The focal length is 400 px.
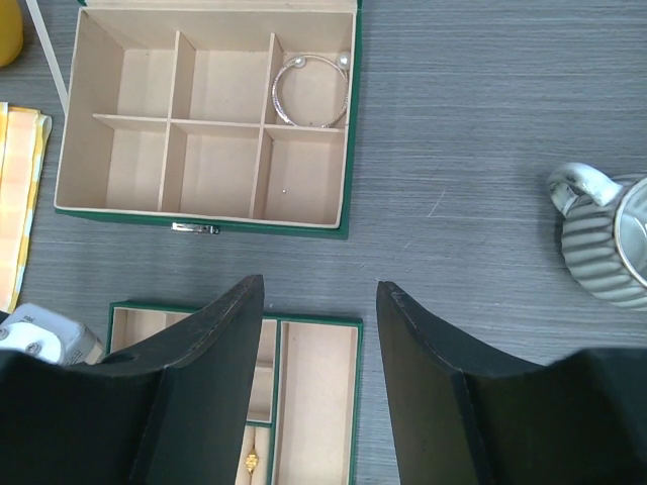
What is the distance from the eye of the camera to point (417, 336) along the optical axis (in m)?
0.090

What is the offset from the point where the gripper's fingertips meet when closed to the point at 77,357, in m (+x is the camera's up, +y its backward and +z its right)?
(-0.036, -0.033, -0.113)

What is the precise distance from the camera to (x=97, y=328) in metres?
0.358

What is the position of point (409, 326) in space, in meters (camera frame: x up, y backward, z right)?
(-0.021, -0.097, 0.021)

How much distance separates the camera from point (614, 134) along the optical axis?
32.9 centimetres

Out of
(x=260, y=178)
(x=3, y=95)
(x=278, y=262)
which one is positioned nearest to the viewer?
(x=260, y=178)

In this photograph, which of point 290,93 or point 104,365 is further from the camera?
point 290,93

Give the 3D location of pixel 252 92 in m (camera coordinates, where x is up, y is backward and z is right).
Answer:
(0.135, -0.356, -0.066)

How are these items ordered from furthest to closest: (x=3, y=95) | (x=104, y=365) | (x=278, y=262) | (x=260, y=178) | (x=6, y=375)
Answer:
(x=3, y=95) > (x=278, y=262) > (x=260, y=178) > (x=104, y=365) > (x=6, y=375)

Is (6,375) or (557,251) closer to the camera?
(6,375)

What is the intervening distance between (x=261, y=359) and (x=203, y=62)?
27.3cm

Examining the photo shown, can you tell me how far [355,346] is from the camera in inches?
13.12

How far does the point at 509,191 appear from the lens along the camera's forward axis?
33.4cm

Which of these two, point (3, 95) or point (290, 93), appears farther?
point (3, 95)

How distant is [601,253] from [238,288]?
252 mm

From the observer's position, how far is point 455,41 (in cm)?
34.8

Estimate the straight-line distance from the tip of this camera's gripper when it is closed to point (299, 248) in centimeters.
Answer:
19.8

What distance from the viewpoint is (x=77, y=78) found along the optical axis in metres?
0.314

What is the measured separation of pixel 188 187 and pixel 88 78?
0.118 meters

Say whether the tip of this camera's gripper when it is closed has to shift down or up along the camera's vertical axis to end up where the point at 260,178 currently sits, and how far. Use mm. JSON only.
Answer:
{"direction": "up", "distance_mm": 70}

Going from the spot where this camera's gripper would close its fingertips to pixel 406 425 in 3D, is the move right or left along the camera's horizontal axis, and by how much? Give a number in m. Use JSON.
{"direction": "right", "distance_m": 0.023}

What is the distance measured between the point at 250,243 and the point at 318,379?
0.431ft

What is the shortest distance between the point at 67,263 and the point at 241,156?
0.192 m

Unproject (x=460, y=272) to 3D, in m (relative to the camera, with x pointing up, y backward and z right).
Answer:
(-0.025, -0.332, 0.114)

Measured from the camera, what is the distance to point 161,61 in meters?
0.366

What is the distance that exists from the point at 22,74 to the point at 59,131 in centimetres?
7.2

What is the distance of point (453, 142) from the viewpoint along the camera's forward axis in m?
0.341
